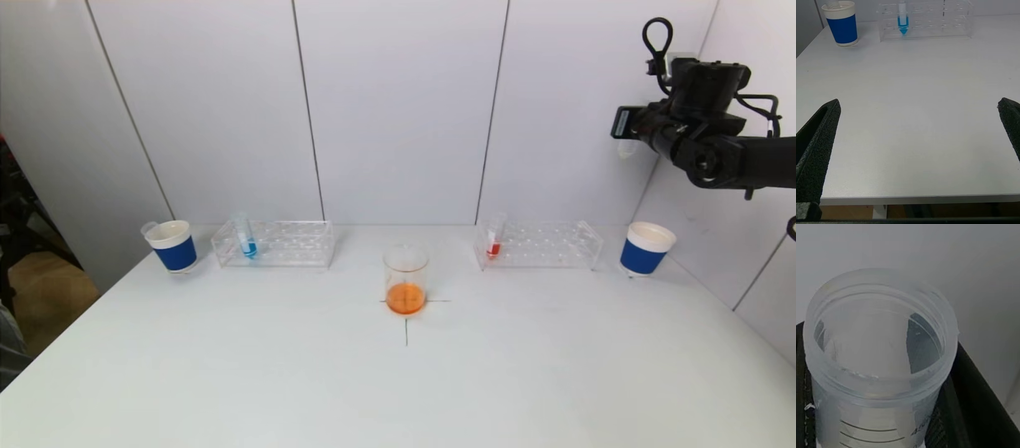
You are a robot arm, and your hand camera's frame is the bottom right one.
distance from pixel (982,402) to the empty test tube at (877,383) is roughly 3.7 centimeters
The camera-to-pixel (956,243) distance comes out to 24.2 centimeters.
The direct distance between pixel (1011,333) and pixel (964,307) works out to 5.5 centimeters.
